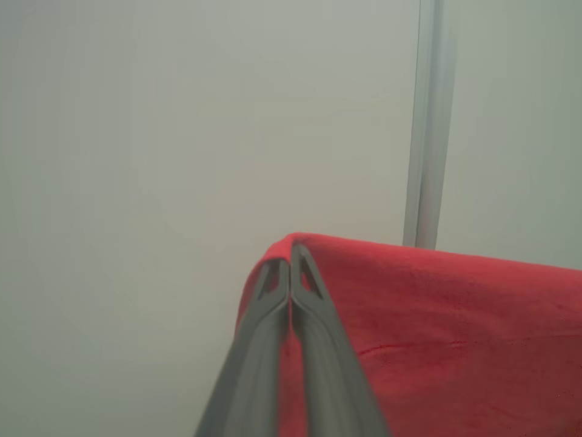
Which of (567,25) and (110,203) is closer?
(110,203)

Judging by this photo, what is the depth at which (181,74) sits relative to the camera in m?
0.327

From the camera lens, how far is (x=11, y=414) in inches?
13.99

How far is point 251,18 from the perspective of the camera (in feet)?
1.101

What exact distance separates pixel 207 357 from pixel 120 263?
168 mm

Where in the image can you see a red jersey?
(482, 328)

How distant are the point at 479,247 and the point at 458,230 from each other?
58 mm

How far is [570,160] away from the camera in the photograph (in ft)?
1.727

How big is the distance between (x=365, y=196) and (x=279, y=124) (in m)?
0.161

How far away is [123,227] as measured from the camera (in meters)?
0.345

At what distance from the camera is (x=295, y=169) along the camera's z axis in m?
0.389

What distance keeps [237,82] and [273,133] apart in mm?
72

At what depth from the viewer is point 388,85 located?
410 mm

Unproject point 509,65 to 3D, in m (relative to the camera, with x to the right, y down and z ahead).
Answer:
(0.351, -0.247, 0.460)

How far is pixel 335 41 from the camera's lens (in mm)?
372

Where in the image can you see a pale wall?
[87,152]

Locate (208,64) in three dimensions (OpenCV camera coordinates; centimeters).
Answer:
(-9.4, -17.5, 33.3)

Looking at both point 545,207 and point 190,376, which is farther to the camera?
point 545,207
